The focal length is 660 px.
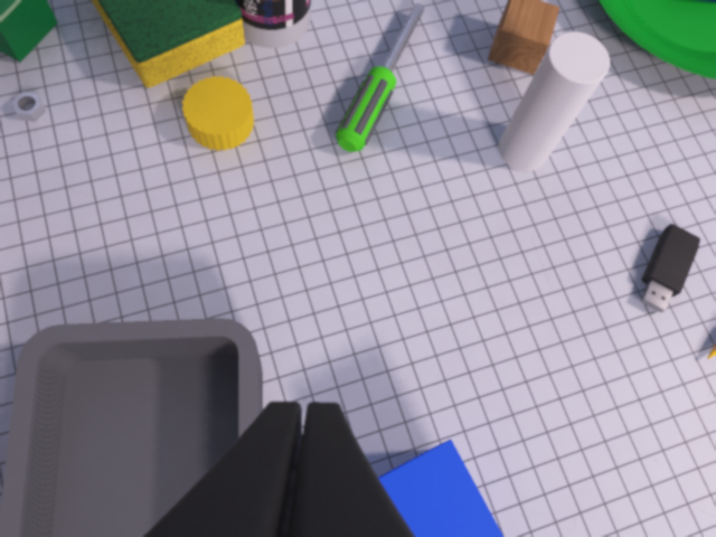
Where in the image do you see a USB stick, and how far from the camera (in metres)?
[669,266], 0.335 metres

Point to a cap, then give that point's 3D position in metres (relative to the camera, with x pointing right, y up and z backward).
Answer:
[218, 113], at (-0.071, 0.079, -0.337)

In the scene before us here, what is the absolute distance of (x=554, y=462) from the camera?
30.6cm

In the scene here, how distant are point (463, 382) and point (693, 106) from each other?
21.8cm

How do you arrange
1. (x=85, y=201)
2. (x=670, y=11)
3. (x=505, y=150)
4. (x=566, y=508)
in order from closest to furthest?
(x=566, y=508) → (x=85, y=201) → (x=505, y=150) → (x=670, y=11)

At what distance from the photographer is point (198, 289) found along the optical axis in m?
0.321

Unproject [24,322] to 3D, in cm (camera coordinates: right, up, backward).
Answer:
(-15.6, -2.5, -30.8)

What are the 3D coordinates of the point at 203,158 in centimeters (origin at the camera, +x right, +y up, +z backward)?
(-8.1, 5.8, -34.5)

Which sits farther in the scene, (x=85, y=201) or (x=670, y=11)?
(x=670, y=11)

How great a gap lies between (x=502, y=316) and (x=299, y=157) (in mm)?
134

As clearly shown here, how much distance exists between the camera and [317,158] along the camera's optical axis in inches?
13.82

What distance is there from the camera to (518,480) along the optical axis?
0.302 metres

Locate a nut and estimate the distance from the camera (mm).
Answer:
(26,101), 345 mm

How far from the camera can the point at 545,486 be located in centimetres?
30.2

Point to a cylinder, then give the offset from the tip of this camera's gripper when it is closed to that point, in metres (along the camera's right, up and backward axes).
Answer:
(553, 100), offset (0.099, 0.107, -0.170)

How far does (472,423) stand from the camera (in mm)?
309

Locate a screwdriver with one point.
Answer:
(375,92)

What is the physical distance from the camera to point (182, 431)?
0.294 meters

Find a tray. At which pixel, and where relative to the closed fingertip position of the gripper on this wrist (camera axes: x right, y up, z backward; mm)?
(122, 422), offset (-94, -39, -164)

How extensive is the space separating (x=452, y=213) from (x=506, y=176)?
3.8 centimetres

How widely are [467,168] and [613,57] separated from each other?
12.2cm

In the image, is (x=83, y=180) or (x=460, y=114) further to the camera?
(x=460, y=114)

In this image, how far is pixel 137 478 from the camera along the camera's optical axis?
286 mm
